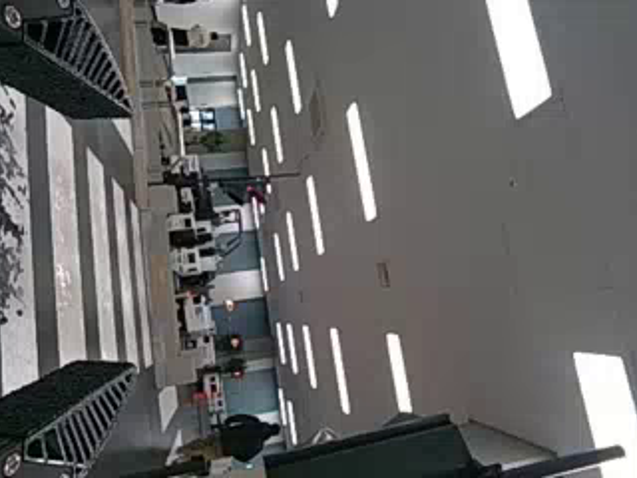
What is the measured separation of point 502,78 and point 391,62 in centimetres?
151.0

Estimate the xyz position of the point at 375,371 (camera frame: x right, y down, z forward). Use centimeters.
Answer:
(63.8, 151.4, 498.8)

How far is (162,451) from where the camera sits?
586.2 cm

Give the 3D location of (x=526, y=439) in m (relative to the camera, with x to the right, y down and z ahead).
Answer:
(1.185, 1.147, 2.536)

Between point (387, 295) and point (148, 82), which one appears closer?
point (387, 295)

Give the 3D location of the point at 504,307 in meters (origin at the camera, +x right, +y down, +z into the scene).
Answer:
(1.087, 0.404, 2.600)

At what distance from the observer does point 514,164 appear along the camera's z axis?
2.361m

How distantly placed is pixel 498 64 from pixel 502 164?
1.760 ft

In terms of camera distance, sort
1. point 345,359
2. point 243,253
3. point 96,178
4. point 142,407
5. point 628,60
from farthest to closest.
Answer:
1. point 243,253
2. point 345,359
3. point 142,407
4. point 96,178
5. point 628,60

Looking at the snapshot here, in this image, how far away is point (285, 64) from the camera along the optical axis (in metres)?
8.020

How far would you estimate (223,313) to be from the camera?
1285.2cm

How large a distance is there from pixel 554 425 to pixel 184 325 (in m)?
7.762

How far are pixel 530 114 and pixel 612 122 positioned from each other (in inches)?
18.48

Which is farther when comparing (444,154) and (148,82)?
(148,82)

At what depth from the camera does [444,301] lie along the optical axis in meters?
3.275

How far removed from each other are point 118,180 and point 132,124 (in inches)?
70.46

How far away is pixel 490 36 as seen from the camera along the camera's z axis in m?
2.420

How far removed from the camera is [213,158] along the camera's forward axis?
13.071 metres

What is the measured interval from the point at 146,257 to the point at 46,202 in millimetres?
3702

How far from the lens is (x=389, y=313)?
4.374 metres

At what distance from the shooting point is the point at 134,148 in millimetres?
6373

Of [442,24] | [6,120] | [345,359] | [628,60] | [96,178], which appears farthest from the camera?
[345,359]

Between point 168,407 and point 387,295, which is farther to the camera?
point 168,407
